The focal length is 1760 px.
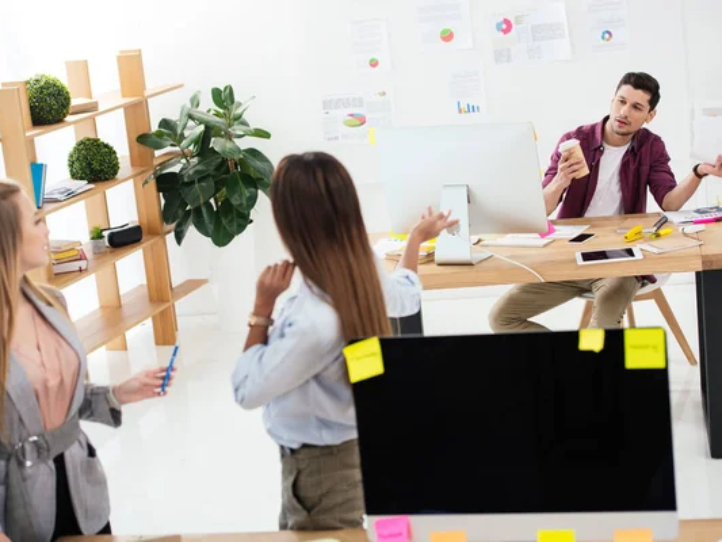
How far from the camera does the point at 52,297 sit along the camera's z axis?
382 cm

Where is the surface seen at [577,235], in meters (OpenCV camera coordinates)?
(0.79, -0.13, 6.39)

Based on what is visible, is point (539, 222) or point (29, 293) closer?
point (29, 293)

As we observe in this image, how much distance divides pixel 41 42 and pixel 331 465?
5946mm

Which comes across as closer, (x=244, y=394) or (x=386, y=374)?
(x=386, y=374)

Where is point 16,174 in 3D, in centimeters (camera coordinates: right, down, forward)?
(-143, -40, 728)

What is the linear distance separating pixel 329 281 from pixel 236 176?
5.00 m

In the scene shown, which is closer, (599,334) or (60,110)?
(599,334)

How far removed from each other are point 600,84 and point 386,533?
6.17 meters

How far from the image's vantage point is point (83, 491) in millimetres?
3729

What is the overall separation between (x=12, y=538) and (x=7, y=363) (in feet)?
1.26

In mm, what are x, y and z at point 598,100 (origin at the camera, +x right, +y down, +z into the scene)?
(1215, -872, 9000)

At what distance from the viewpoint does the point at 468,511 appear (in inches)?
120

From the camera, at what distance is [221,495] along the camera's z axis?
6.39 m

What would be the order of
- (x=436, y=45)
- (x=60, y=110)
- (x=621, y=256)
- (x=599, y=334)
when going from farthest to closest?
(x=436, y=45) → (x=60, y=110) → (x=621, y=256) → (x=599, y=334)

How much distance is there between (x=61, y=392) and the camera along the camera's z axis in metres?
3.68

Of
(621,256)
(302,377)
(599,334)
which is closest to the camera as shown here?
(599,334)

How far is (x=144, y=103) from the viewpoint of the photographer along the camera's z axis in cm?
861

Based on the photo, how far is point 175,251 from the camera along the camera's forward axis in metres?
9.76

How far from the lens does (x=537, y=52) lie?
8945 millimetres

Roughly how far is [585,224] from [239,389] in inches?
133

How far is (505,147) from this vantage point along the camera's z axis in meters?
5.81

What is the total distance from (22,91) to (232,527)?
7.34 ft
